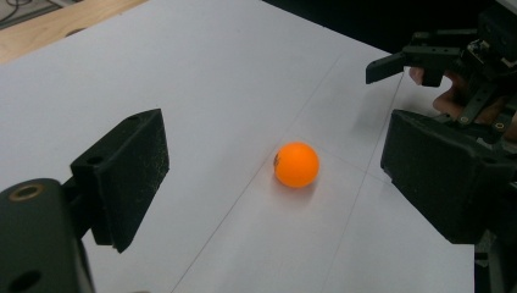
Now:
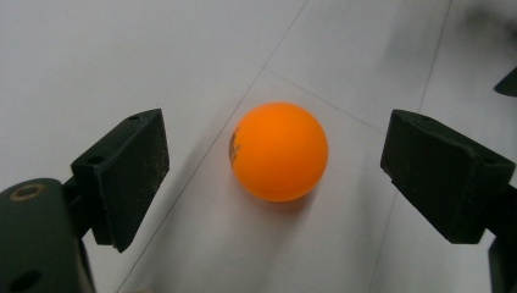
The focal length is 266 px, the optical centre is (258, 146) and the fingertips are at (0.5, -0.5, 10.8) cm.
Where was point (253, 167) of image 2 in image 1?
[285, 166]
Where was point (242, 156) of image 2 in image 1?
[281, 163]
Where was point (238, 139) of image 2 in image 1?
[280, 155]
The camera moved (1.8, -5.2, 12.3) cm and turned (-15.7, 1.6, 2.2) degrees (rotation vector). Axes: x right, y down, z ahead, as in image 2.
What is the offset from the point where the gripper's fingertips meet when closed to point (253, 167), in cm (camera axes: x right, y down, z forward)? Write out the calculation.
Same point in image 1: (285, 166)
Lens distortion: small
Without the rotation = (285, 166) rotated by (15.7, -1.6, -2.2) degrees = (277, 91)
Disparity in y = 91 - 167 = -76 px
Pixels from centre = 91 - 146 = -55 px
Depth = (focal length · move down - pixels from centre · move ahead) / disparity = (266 · (-5.2) - (-55) · 12.3) / (-76) = (-1383.2 - (-676.5)) / (-76) = -706.7 / (-76) = 9.3 cm
Right of the camera = (x - centre x) · depth / focal length = (253 - 258) · 9.3 / 266 = -0.2 cm
Down from the camera = (y - centre y) · depth / focal length = (167 - 146) · 9.3 / 266 = 0.7 cm
Offset = (right, down, depth) - fingertips = (-0.2, 0.7, 9.3) - (0.5, -0.5, 10.8) = (-0.7, 1.2, -1.5) cm
Would the fingertips close on that exact spot? yes
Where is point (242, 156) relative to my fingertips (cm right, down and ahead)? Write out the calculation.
Same point in image 1: (281, 163)
Lens distortion: small
Without the rotation = (281, 163) rotated by (15.7, -1.6, -2.2) degrees = (273, 89)
Disparity in y = 89 - 156 = -67 px
Pixels from centre = 89 - 146 = -57 px
Depth = (focal length · move down - pixels from centre · move ahead) / disparity = (266 · (-5.2) - (-57) · 12.3) / (-67) = (-1383.2 - (-701.1)) / (-67) = -682.1 / (-67) = 10.2 cm
Right of the camera = (x - centre x) · depth / focal length = (242 - 258) · 10.2 / 266 = -0.6 cm
Down from the camera = (y - centre y) · depth / focal length = (156 - 146) · 10.2 / 266 = 0.4 cm
Offset = (right, down, depth) - fingertips = (-0.6, 0.4, 10.2) - (0.5, -0.5, 10.8) = (-1.1, 0.9, -0.6) cm
Would the fingertips close on that exact spot? yes
